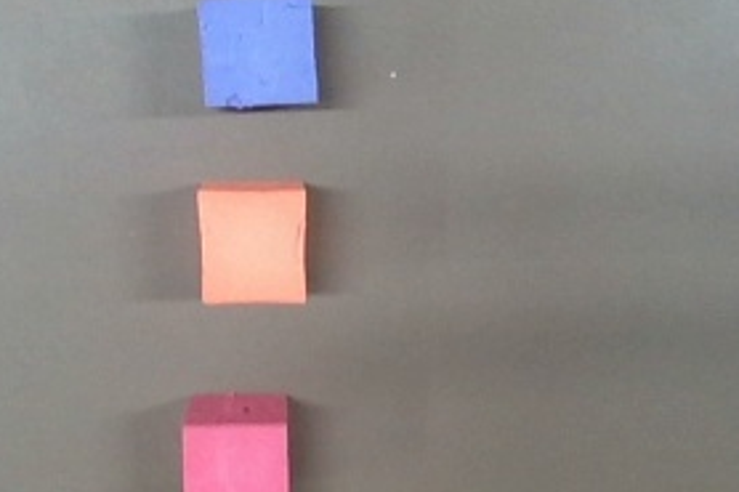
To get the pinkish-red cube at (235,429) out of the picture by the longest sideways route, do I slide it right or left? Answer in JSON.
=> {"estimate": "right"}
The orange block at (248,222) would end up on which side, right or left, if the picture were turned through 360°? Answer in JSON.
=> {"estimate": "left"}
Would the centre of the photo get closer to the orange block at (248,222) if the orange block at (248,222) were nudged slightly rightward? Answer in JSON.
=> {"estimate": "yes"}
